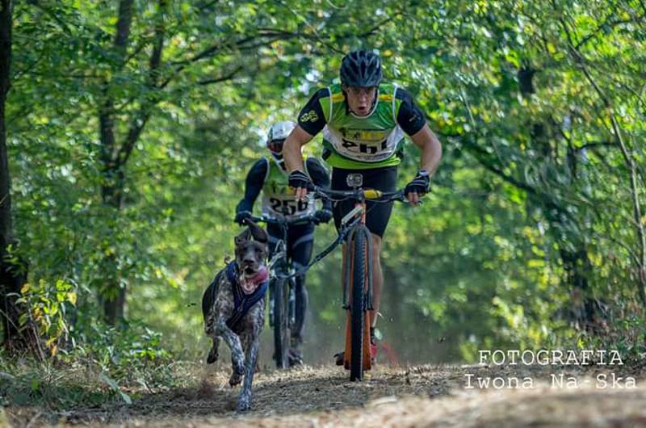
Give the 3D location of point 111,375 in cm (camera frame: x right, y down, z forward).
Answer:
(-165, 126, 1762)

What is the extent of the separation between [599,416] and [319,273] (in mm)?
64959

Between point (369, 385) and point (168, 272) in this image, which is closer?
point (369, 385)

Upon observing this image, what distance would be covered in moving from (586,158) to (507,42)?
8.92ft

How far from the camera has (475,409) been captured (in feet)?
33.6

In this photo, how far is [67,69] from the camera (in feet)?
85.3

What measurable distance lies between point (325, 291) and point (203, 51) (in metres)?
47.1

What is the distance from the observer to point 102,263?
2506cm

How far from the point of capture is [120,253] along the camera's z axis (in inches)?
995

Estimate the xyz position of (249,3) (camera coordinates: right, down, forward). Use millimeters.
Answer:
(-927, -2639, 28391)

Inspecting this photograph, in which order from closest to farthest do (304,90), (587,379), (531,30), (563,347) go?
(587,379) → (563,347) → (531,30) → (304,90)

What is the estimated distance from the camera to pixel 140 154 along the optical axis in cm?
3303

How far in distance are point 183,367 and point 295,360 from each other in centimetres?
132

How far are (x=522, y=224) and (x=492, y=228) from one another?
3.89 meters

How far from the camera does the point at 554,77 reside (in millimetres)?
26937

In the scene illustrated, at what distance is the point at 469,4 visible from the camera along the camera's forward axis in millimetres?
24281

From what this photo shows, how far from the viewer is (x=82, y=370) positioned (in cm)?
1667

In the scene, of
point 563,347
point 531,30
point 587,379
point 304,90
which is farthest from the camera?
point 304,90

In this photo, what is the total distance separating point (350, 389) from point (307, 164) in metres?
5.89

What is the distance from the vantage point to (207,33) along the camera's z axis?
2805 centimetres

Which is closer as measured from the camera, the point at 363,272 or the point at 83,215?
the point at 363,272

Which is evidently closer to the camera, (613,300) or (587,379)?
(587,379)

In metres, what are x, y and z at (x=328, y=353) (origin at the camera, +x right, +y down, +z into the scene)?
(0.06, 1.48, 24.02)
